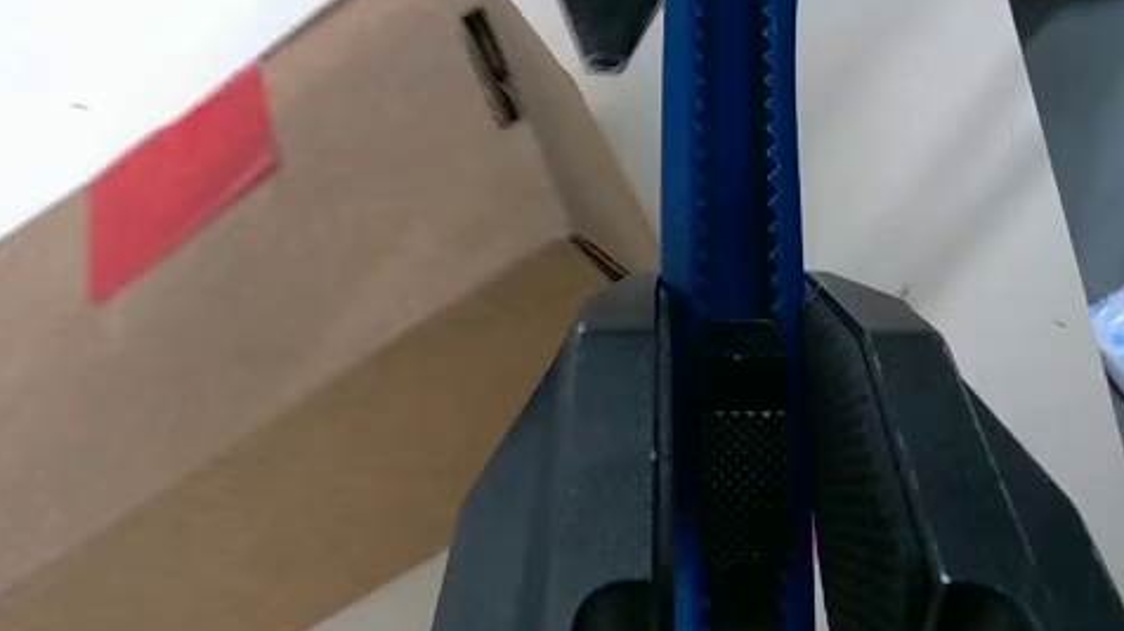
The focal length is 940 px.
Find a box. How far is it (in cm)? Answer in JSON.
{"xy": [218, 398], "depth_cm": 16.5}
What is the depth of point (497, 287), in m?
0.147
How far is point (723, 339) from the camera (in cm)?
8.5
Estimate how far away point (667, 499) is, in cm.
6.3
